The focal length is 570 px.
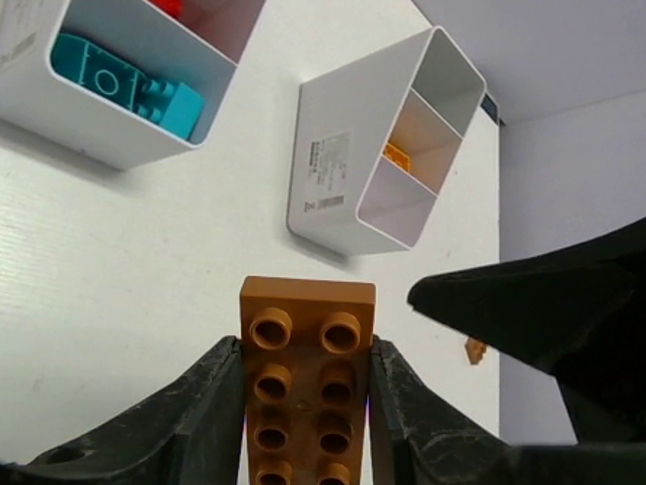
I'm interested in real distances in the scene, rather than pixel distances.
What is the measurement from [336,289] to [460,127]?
0.41 meters

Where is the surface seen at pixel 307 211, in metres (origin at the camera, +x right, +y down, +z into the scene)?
(-0.013, -0.025, 0.469)

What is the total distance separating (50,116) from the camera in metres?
0.30

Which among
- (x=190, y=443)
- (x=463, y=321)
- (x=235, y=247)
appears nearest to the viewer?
(x=190, y=443)

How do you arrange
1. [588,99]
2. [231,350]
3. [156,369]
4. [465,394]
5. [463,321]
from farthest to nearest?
[588,99], [465,394], [156,369], [463,321], [231,350]

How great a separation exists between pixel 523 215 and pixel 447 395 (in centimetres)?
37.1

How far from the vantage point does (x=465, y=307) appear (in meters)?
0.20

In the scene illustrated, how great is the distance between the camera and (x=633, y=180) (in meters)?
0.82

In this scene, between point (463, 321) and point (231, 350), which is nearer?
point (231, 350)

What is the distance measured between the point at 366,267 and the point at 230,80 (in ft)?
0.93

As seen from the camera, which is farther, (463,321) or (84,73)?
(84,73)

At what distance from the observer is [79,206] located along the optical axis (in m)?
0.34

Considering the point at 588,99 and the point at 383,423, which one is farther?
the point at 588,99

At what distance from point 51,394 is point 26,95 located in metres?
0.16

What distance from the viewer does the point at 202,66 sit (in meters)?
0.33

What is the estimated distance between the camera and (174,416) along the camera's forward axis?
9.0cm

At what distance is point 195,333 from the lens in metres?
0.39

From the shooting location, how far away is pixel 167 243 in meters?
0.38

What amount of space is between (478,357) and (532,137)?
0.41m

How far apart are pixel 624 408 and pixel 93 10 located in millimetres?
294

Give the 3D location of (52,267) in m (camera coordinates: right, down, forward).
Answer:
(-0.152, 0.014, 0.320)

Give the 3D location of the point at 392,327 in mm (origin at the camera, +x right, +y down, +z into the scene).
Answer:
(73, 89, 591)

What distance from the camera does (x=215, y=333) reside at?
1.331ft
